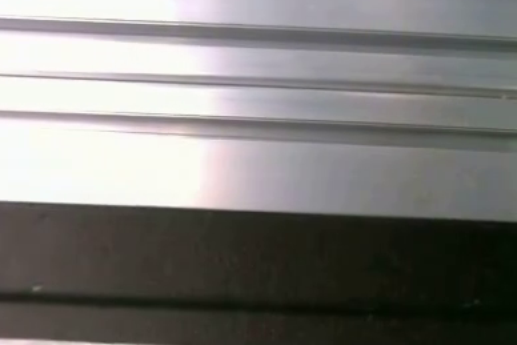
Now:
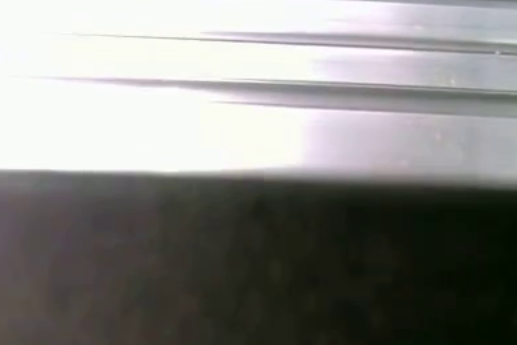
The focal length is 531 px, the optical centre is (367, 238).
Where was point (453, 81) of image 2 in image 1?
[469, 121]
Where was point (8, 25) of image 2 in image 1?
[91, 73]
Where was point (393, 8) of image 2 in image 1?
[418, 59]
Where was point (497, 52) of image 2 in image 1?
[503, 97]
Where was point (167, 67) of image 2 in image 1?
[225, 108]
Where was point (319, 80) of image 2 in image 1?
[355, 120]
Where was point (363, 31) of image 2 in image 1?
[392, 78]
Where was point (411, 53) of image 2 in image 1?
[433, 97]
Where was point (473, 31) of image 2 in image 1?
[486, 79]
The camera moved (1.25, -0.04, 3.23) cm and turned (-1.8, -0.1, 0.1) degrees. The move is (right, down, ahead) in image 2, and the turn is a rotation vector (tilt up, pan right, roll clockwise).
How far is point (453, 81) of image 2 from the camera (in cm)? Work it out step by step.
Same point in image 1: (469, 121)
Lens distortion: small
Corrected for the turn = (469, 121) rotated by (1.8, 0.1, -0.1) degrees = (471, 103)
Shift in y = 103 - 81 = 22 px
Pixels from centre = 103 - 238 = -135 px
Depth = (focal length * move down - pixels from centre * move ahead) / shift = (531 * (-0.04) - (-135) * 3.23) / 22 = (-21.24 - (-436.05)) / 22 = 414.81 / 22 = 18.9 cm
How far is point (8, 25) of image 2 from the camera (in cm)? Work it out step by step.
Same point in image 1: (91, 73)
Lens distortion: too large to triangulate
Depth ≈ 19.0 cm
